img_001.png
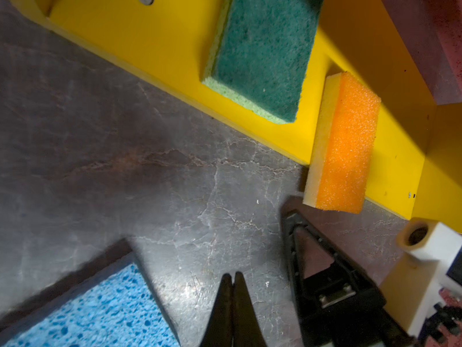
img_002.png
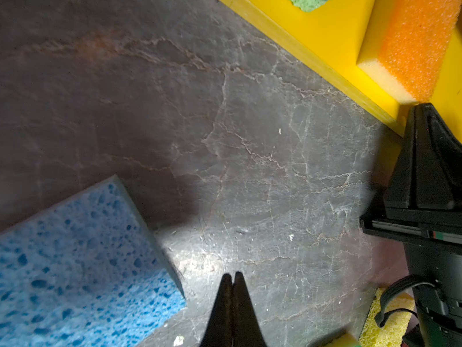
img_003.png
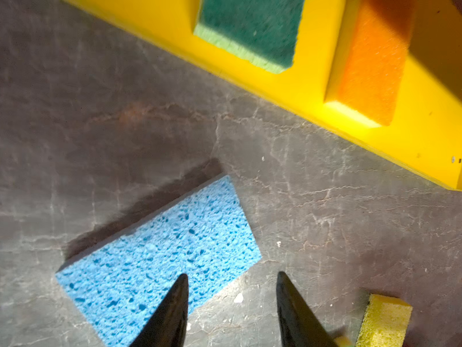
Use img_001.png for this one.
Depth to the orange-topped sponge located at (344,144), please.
Roughly 181 mm from the viewpoint.

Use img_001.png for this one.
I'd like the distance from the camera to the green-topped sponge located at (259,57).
124 mm from the camera.

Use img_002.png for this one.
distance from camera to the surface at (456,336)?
The camera is 138 mm from the surface at (456,336).

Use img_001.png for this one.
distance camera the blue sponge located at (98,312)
I'd estimate 108 mm.

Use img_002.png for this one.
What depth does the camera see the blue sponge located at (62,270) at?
Somewhere near 81 mm.

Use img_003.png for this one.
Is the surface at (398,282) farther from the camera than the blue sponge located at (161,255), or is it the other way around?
I think the surface at (398,282).

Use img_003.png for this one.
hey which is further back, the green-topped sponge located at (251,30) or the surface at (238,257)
My answer is the surface at (238,257).

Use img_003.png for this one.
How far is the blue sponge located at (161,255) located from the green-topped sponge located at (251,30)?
Roughly 153 mm in a straight line.

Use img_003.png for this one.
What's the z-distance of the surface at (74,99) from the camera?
Somewhere near 121 mm.

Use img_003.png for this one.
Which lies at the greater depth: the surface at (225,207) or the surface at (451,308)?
The surface at (451,308) is farther.

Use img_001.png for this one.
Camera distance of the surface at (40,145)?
Somewhere near 100 mm.

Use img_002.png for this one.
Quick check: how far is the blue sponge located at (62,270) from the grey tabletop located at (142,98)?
They're about 78 mm apart.

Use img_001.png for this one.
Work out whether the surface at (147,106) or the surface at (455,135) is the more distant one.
the surface at (455,135)

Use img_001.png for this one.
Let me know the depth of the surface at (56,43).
Around 99 mm.

